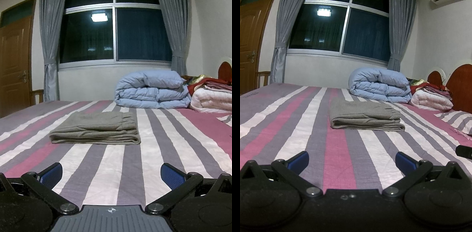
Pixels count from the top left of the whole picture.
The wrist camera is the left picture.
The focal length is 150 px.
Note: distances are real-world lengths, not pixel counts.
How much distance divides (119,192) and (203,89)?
3.153 feet

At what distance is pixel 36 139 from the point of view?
492 millimetres

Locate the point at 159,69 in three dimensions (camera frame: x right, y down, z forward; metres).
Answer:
(0.588, -0.634, 1.894)

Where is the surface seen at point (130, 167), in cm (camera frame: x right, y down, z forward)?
(3.2, 11.6, 32.7)

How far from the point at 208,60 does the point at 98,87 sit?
60.49 inches

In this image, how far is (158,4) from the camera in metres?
1.695

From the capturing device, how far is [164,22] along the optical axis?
1682 mm

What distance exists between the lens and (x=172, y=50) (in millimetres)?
1732

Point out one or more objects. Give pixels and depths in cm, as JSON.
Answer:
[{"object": "wooden door", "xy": [13, 63], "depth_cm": 188.1}]

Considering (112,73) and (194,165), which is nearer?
(194,165)

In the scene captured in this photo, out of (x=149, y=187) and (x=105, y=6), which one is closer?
(x=149, y=187)

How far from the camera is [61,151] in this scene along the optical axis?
0.402 m

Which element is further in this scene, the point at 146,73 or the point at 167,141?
the point at 146,73

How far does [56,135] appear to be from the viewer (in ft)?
1.488

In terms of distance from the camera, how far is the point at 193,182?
0.072 m

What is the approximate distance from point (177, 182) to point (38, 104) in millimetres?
1499

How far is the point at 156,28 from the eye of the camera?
1.799 meters

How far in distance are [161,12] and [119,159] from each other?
2222 millimetres
